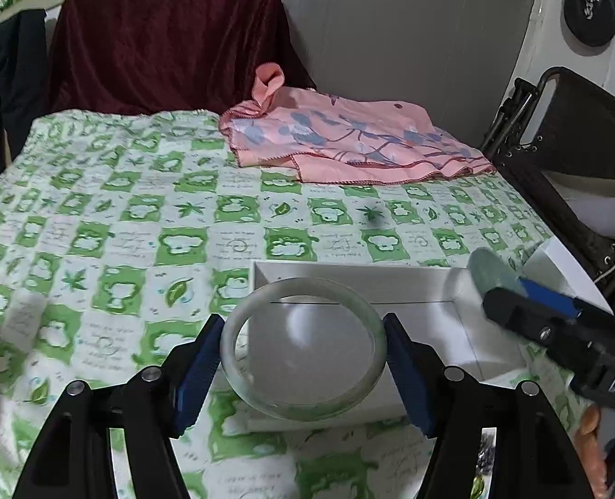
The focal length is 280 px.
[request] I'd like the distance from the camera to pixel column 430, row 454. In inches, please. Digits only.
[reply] 5.3
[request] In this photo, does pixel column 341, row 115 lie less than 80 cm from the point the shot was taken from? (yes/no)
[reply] yes
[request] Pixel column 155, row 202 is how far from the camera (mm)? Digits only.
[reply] 250
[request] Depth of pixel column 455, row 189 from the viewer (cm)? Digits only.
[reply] 40.2
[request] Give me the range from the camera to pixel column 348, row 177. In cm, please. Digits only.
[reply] 32.7
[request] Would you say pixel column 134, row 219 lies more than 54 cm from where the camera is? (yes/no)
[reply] no
